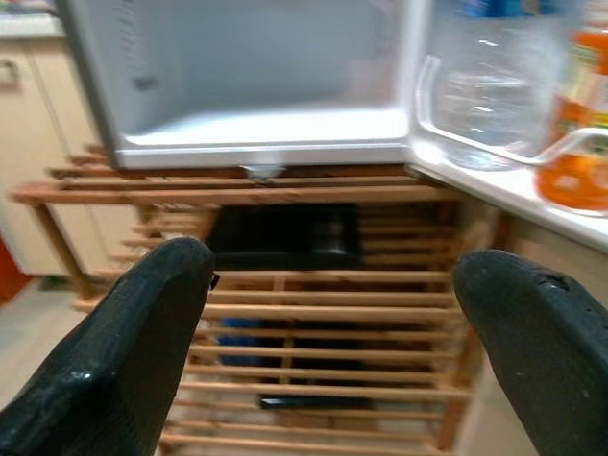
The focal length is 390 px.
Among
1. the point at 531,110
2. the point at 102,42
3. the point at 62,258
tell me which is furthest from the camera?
the point at 62,258

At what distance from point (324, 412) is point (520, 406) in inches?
33.07

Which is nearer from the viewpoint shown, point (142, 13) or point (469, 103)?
point (469, 103)

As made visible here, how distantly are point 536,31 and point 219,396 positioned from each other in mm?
854

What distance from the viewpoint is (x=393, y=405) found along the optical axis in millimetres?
818

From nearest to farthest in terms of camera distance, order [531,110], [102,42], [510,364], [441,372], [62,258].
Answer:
[510,364]
[531,110]
[102,42]
[62,258]
[441,372]

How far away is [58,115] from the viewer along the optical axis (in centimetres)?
95.4

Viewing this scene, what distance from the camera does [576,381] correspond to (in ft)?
0.21

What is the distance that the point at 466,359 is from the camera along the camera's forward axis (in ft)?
1.96

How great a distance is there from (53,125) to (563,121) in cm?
108.5

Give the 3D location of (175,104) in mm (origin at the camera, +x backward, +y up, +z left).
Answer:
(-581, 185, 192)

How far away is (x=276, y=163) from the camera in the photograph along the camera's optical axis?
490 mm

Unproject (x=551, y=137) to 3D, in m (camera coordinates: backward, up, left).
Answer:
(-0.274, 0.064, -0.176)

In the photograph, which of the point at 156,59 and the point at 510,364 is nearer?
the point at 510,364

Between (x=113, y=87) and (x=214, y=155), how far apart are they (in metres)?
0.14

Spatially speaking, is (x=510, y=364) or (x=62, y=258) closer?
(x=510, y=364)

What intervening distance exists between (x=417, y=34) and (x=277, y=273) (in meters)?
0.37

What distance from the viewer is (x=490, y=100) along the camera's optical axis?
0.927 ft

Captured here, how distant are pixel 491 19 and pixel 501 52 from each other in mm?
23

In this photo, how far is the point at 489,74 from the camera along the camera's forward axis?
27.5 cm

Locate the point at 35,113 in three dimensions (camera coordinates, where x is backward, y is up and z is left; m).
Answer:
(-0.956, 0.281, 0.662)

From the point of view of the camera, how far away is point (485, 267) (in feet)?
0.30

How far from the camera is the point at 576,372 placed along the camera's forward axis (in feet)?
0.20
